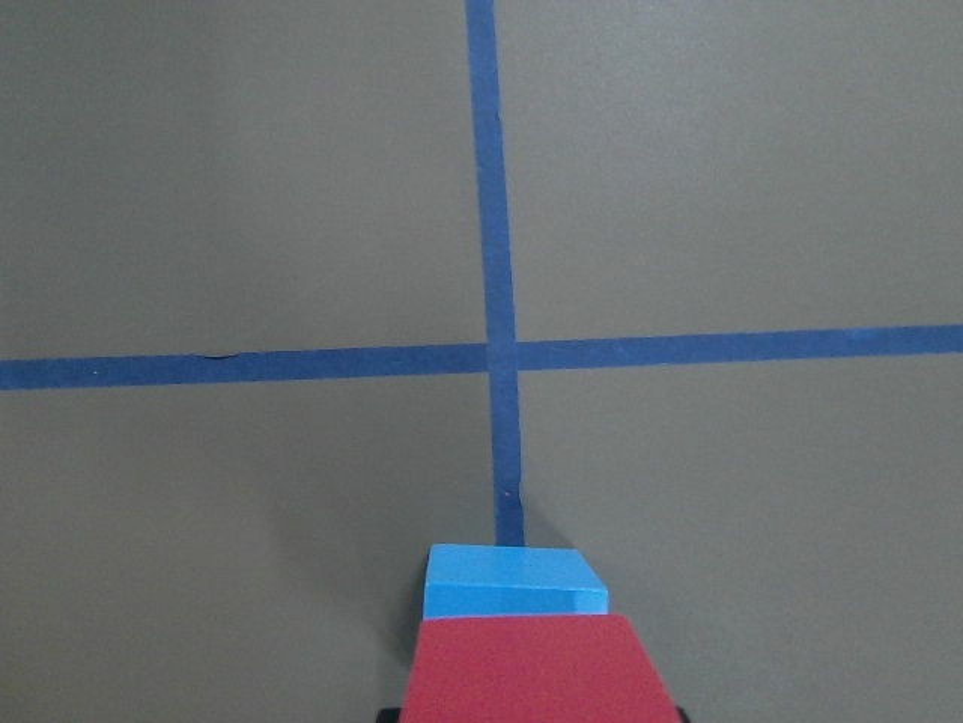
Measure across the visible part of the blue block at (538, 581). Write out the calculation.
Real span ≈ 5.0 cm
Edges: (426, 581), (601, 581)
Apparent span = 601 - 426 = 175 px
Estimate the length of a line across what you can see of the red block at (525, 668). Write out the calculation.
Real span ≈ 5.2 cm
Edges: (413, 668), (655, 668)
Apparent span = 655 - 413 = 242 px
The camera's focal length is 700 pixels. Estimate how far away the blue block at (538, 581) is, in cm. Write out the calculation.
Distance from the camera = focal length × real span / apparent span = 700 × 5.0 / 175 = 20.0 cm
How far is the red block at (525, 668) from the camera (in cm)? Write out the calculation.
Distance from the camera = focal length × real span / apparent span = 700 × 5.2 / 242 = 15.0 cm
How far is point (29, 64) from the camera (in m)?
0.240
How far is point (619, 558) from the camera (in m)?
0.241
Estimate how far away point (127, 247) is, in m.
0.239
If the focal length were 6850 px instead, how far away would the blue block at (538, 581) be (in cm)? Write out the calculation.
Distance from the camera = focal length × real span / apparent span = 6850 × 5.0 / 175 = 195.7 cm
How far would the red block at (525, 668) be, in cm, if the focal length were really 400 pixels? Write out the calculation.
Distance from the camera = focal length × real span / apparent span = 400 × 5.2 / 242 = 8.6 cm
